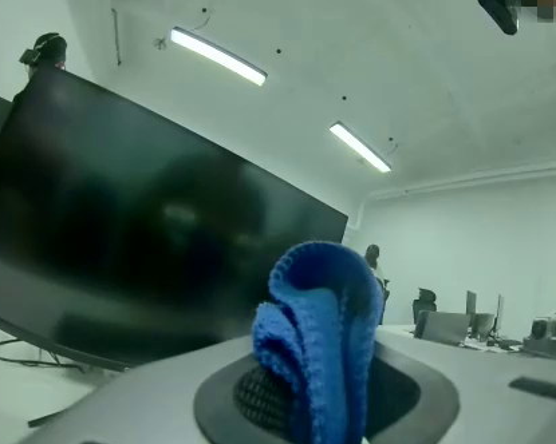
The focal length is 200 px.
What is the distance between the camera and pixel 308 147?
3.665 meters

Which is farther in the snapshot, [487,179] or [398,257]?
[398,257]

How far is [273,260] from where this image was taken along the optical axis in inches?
14.01

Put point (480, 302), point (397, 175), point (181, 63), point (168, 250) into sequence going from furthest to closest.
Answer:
point (397, 175) → point (181, 63) → point (480, 302) → point (168, 250)

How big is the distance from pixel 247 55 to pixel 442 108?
105.64 inches

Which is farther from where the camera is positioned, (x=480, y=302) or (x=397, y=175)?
(x=397, y=175)

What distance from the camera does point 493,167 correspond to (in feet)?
6.138

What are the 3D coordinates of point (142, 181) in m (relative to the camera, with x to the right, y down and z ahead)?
(-0.188, -0.056, 0.264)

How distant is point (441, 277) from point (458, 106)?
8.116 feet

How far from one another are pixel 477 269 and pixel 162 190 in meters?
3.376

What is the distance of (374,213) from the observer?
12.569 ft

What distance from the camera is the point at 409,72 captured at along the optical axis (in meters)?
1.726

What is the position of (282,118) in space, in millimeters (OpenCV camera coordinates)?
(21, -1720, 3183)

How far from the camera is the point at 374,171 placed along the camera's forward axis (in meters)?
3.703

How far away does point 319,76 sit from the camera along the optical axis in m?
2.305

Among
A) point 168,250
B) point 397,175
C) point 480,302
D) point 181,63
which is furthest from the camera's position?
point 397,175

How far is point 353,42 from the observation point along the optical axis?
170.4cm

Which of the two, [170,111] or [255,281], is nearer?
[255,281]

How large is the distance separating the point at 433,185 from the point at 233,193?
11.262 feet

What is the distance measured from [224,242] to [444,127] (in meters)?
3.327

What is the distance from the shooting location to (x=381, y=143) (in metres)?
2.995

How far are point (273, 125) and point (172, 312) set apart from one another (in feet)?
11.683

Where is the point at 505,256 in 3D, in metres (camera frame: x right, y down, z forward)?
(2.936, 0.439, 1.597)
